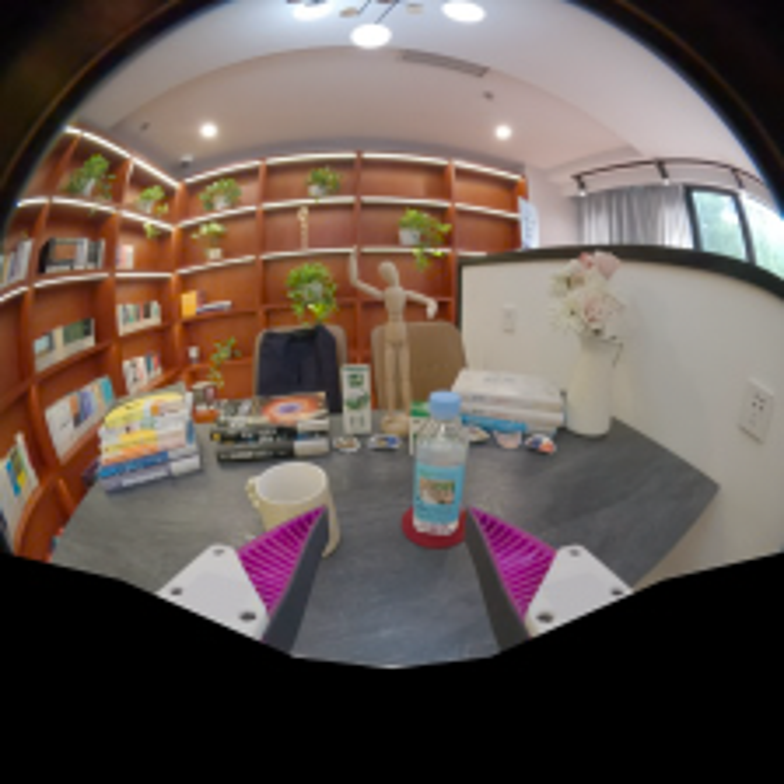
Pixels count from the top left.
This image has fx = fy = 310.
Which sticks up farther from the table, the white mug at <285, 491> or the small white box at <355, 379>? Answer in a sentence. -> It's the small white box.
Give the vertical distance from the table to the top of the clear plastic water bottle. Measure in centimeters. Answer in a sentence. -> It reaches 16.6 centimeters.
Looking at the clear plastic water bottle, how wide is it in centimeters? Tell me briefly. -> Just about 4.7 centimeters.
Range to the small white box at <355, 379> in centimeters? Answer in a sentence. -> Its depth is about 56.2 centimeters.
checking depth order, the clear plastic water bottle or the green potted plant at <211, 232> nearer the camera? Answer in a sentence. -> It looks like the clear plastic water bottle is nearer.
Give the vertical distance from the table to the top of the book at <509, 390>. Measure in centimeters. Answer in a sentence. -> Its top is 7.7 centimeters up.
